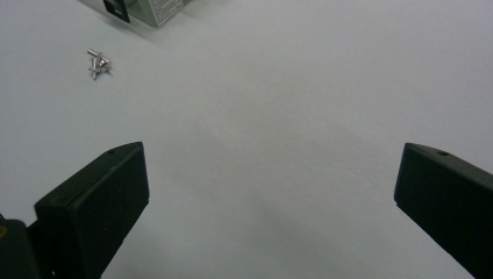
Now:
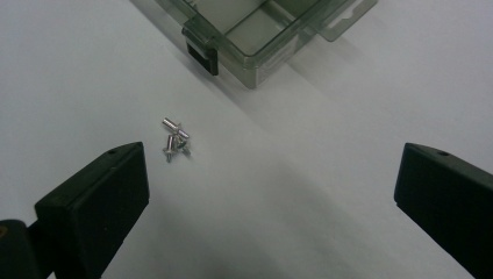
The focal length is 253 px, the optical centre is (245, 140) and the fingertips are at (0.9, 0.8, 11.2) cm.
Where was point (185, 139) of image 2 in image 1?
[106, 62]
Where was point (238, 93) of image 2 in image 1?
[146, 32]
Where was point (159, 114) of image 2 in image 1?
[86, 50]
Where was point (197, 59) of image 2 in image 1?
[113, 14]
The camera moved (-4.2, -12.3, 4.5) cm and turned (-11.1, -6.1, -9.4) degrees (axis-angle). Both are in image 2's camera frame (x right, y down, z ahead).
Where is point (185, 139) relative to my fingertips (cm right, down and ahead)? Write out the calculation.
In image 1: (106, 62)
Lens distortion: small
Without the rotation = (106, 62) rotated by (11.1, 6.1, 9.4) degrees = (147, -11)
Disparity in y = -11 - 139 = -150 px
Pixels from centre = -11 - 140 = -151 px
Depth = (focal length * move down - pixels from centre * move ahead) / disparity = (253 * (-12.3) - (-151) * 4.5) / (-150) = (-3111.9 - (-679.5)) / (-150) = -2432.4 / (-150) = 16.2 cm
Right of the camera = (x - centre x) * depth / focal length = (185 - 245) * 16.2 / 253 = -3.8 cm
Down from the camera = (y - centre y) * depth / focal length = (139 - 140) * 16.2 / 253 = -0.1 cm
From the fingertips = (right, down, depth) - fingertips = (-3.8, -0.1, 16.2) - (0.9, 0.8, 11.2) = (-4.7, -0.9, 5.0) cm
If I closed now, would that point be between the fingertips? no
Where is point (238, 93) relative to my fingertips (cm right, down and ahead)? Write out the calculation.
In image 1: (146, 32)
Lens distortion: small
Without the rotation = (146, 32) rotated by (11.1, 6.1, 9.4) degrees = (191, -41)
Disparity in y = -41 - 93 = -134 px
Pixels from centre = -41 - 140 = -181 px
Depth = (focal length * move down - pixels from centre * move ahead) / disparity = (253 * (-12.3) - (-181) * 4.5) / (-134) = (-3111.9 - (-814.5)) / (-134) = -2297.4 / (-134) = 17.1 cm
Right of the camera = (x - centre x) * depth / focal length = (238 - 245) * 17.1 / 253 = -0.5 cm
Down from the camera = (y - centre y) * depth / focal length = (93 - 140) * 17.1 / 253 = -3.2 cm
From the fingertips = (right, down, depth) - fingertips = (-0.5, -3.2, 17.1) - (0.9, 0.8, 11.2) = (-1.4, -4.0, 5.9) cm
If I closed now, would that point be between the fingertips? no
